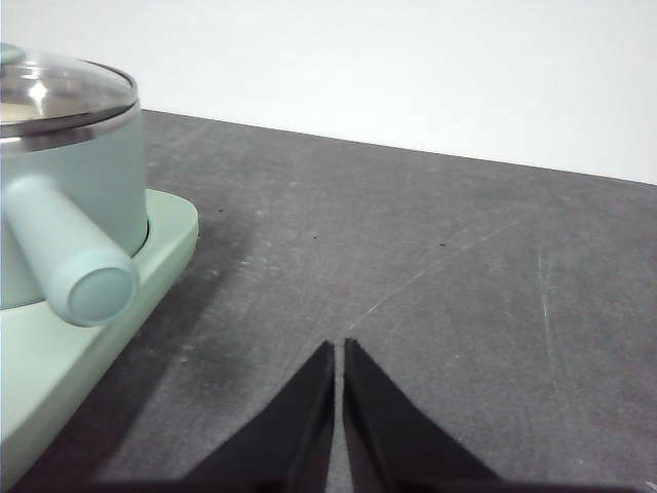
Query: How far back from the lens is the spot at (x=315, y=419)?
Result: 85 mm.
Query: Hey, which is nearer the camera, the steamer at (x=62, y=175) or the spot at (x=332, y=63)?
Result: The steamer at (x=62, y=175).
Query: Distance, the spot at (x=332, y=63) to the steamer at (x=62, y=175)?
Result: 528 mm.
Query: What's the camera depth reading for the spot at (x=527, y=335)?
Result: 354 mm.
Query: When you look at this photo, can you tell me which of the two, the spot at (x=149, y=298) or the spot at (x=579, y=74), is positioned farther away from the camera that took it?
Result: The spot at (x=579, y=74).
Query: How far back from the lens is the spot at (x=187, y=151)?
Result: 600 mm.
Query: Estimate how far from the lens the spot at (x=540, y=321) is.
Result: 370 mm.
